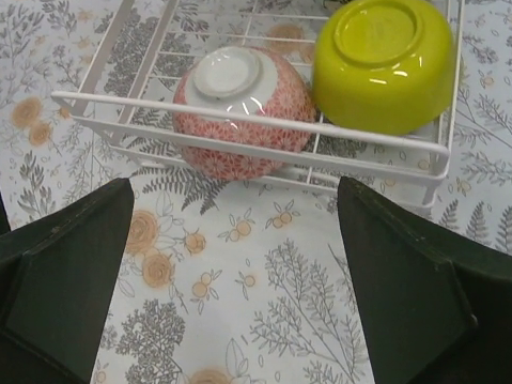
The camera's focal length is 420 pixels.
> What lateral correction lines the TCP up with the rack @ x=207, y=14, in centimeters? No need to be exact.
About 3 cm left, I think.
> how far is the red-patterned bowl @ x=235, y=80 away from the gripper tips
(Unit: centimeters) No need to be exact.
Close to 15 cm.
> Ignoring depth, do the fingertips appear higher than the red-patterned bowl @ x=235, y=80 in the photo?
No.
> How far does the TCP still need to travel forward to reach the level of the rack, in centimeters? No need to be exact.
Close to 33 cm.
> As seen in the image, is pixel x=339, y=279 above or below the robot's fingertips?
Pixel x=339, y=279 appears below the robot's fingertips in the image.
